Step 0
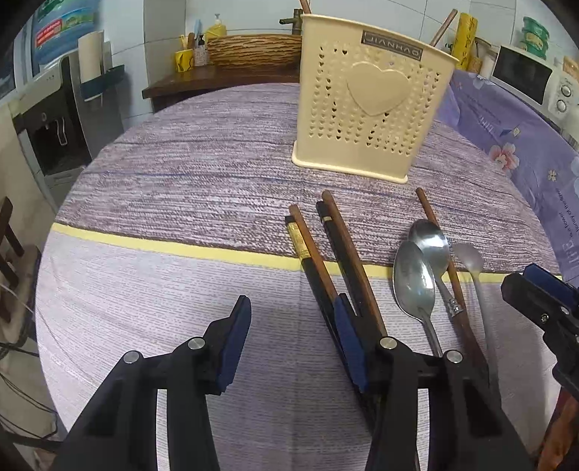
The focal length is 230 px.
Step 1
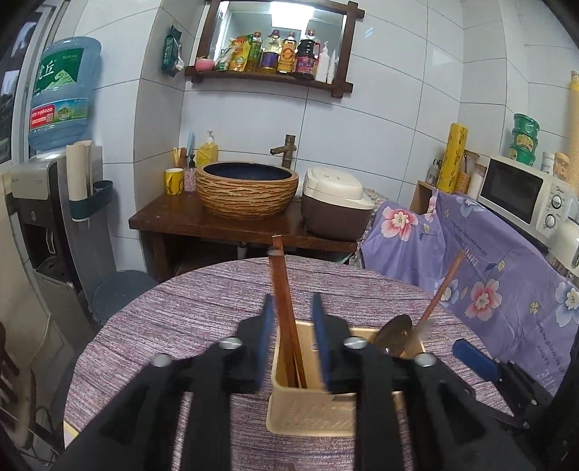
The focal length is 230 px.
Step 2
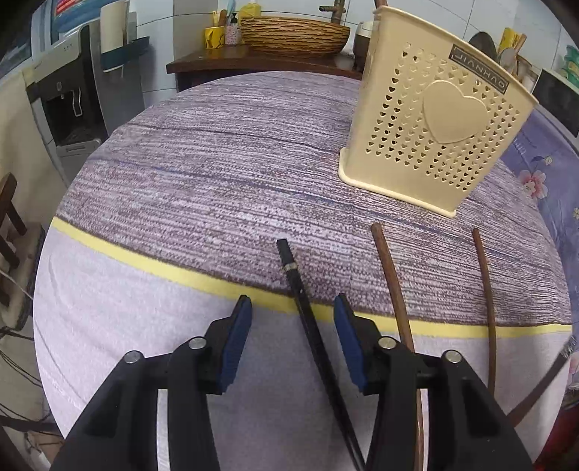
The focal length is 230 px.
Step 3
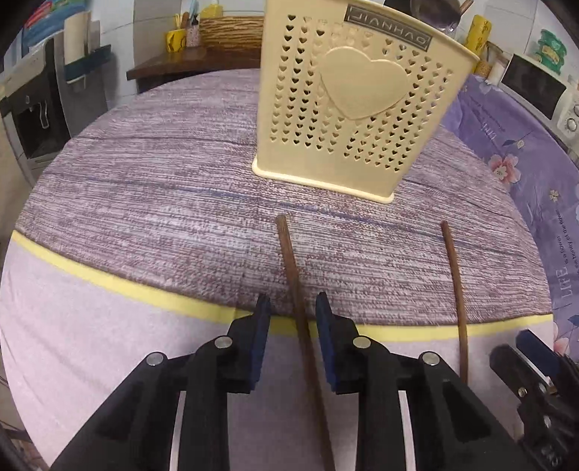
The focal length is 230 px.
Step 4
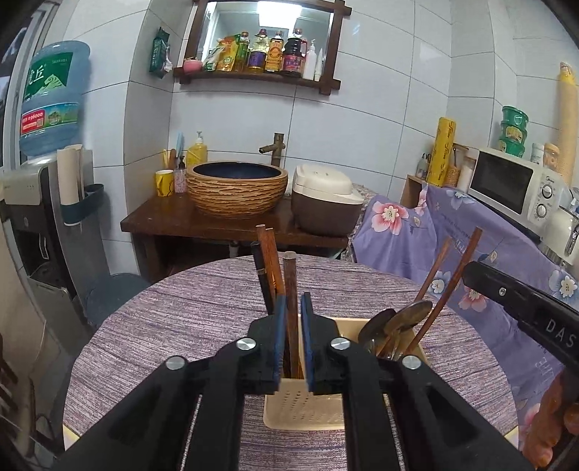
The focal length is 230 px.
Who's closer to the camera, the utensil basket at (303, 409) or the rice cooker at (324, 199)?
The utensil basket.
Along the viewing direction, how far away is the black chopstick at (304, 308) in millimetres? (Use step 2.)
Roughly 128 millimeters.
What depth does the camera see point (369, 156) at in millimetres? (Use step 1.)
Roughly 1075 millimeters.
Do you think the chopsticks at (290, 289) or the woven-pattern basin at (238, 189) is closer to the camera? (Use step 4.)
The chopsticks.
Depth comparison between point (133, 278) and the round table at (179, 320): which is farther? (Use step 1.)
Point (133, 278).
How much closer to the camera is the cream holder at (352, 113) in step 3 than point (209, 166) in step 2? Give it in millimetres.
59 millimeters.
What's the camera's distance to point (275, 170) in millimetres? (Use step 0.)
Roughly 225 millimeters.
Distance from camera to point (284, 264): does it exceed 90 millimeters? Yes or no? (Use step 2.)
Yes.
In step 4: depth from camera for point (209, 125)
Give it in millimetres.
Roughly 956 millimeters.
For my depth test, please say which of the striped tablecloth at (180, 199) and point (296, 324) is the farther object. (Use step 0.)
The striped tablecloth at (180, 199).
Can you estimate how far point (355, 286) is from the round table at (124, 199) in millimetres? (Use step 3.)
Roughly 197 millimeters.
